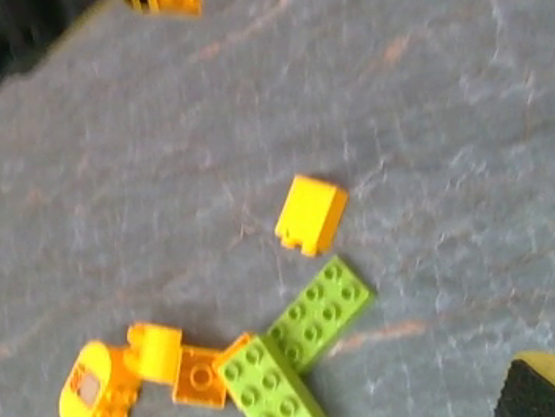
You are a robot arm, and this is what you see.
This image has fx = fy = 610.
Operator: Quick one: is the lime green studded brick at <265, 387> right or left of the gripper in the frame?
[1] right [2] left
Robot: [1]
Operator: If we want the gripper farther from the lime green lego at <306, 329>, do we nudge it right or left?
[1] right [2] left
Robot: [2]
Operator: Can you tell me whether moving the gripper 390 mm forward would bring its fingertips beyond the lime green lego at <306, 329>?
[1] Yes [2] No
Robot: [1]
